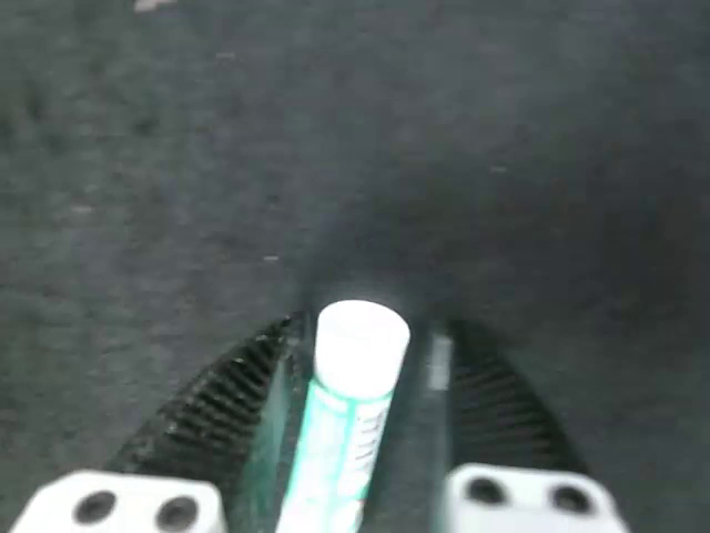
For the tube at (x=355, y=366) and point (x=38, y=465), whose distance to the camera is larger? point (x=38, y=465)
In this picture, how far from the camera is point (x=272, y=118)? (in centimetres) 10.4
Measure how far the tube at (x=355, y=366) and point (x=127, y=408) are from each other. (in centimetres) 7.2
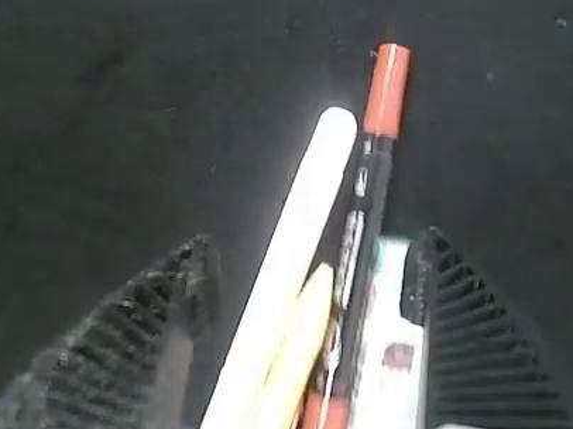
For point (x=527, y=340) and the yellow pencil at (x=284, y=385), whose distance to the camera is larger? yellow pencil at (x=284, y=385)
In this picture, how far from the camera is the white pen at (x=292, y=223)? (in centimetres) 18.3
Measure how far the white pen at (x=292, y=223) and the yellow pencil at (x=284, y=385) are from each other. (in centimetres) 4.5
